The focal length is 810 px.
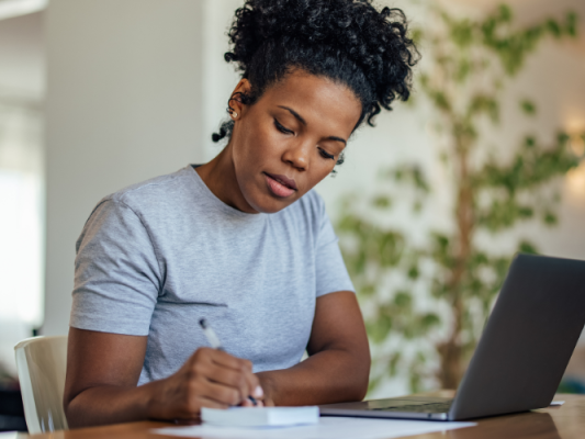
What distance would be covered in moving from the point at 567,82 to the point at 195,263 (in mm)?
4217

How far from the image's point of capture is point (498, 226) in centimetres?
314

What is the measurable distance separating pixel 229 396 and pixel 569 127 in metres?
4.39

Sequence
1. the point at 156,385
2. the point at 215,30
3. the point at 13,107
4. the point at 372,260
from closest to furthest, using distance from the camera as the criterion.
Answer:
the point at 156,385, the point at 215,30, the point at 372,260, the point at 13,107

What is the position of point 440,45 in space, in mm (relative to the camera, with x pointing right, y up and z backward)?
(631, 741, -3422)

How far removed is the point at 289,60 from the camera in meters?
1.24

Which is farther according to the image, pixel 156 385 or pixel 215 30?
pixel 215 30

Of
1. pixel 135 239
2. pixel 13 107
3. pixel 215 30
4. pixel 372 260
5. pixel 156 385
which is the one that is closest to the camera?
pixel 156 385

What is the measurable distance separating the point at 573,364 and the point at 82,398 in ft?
8.95

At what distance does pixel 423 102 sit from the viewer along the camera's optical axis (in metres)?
3.52

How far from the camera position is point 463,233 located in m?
3.20

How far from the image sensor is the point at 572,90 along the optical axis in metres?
4.99

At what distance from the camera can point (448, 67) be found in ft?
11.3

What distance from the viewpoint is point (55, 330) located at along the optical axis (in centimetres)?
265

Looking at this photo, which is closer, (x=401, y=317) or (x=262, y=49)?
(x=262, y=49)

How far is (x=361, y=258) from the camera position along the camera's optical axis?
2.92 metres

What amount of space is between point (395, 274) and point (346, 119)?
216 cm

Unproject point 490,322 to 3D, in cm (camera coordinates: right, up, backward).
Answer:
(23, -12, -91)

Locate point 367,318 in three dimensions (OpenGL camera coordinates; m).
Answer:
(0.29, -0.38, -3.10)

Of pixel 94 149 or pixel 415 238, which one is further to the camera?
pixel 415 238

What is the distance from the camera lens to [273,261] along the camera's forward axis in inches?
54.2

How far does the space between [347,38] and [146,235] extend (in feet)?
1.40

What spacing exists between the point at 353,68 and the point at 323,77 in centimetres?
7
